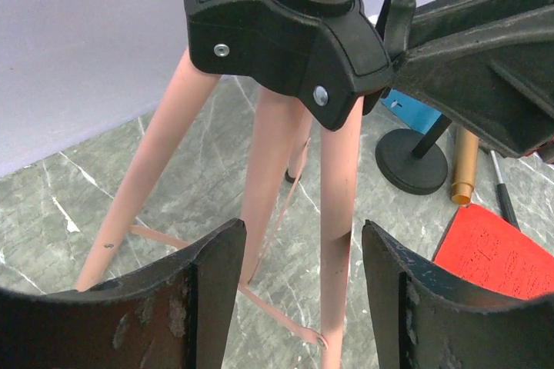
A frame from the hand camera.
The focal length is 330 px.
Question: If the image were flipped horizontally, which would be further left, the red sheet-music page at (488, 253) or the pink tube-legged tripod at (284, 118)?
Answer: the red sheet-music page

Question: If I'm looking into the lens and want the pink tube-legged tripod at (284, 118) moved next to the red sheet-music page at (488, 253), do I move it to my left or right?
Answer: left

Question: Suppose the image is mirrored top-to-bottom; is the pink tube-legged tripod at (284, 118) then positioned higher in it than the red sheet-music page at (488, 253)?
Answer: no

